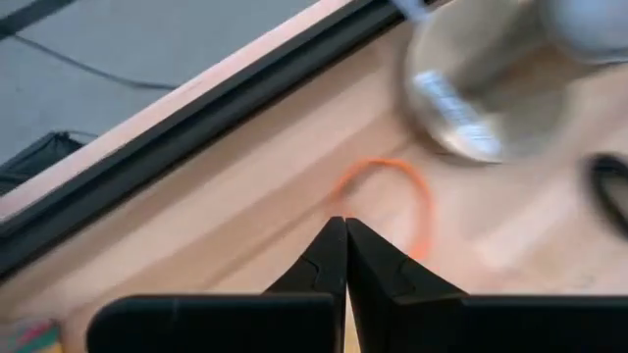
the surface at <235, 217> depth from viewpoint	6.8 in
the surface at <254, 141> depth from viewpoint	7.1 in
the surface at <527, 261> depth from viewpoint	6.9 in
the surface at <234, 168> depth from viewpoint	7.0 in
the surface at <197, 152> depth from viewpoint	6.9 in
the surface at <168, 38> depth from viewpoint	41.2 in
